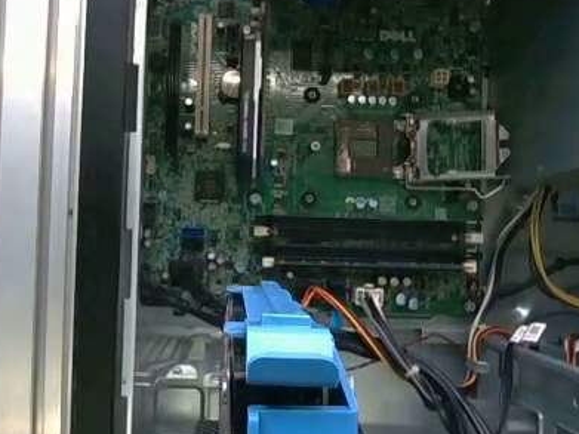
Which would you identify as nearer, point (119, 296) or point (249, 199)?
point (119, 296)

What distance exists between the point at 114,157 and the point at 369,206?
0.22 metres

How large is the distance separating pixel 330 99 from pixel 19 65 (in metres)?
0.23

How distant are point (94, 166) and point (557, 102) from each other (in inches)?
10.52

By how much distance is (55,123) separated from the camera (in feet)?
1.40

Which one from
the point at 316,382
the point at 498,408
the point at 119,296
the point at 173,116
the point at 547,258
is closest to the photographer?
the point at 316,382

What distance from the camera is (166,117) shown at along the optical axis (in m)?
0.41

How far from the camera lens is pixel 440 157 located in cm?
43.6

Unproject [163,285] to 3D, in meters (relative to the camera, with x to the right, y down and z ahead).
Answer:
(-0.088, 0.048, 0.405)

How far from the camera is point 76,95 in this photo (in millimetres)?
430

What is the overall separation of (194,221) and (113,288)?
16.2 centimetres

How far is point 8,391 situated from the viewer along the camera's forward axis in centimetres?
41.6

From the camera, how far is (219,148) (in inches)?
16.48

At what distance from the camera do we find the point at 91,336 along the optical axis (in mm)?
253

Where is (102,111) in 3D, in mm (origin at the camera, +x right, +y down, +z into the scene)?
(-84, -47, 258)

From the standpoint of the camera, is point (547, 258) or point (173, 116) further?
point (547, 258)

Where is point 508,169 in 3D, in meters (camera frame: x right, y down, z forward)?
(0.148, -0.032, 0.414)

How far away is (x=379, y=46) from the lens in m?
0.43

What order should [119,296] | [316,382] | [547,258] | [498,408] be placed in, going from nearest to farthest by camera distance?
[316,382], [119,296], [498,408], [547,258]

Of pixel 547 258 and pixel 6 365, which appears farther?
pixel 547 258

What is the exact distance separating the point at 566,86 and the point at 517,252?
143 millimetres

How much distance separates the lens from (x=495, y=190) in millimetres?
415

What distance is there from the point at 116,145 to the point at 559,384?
267mm
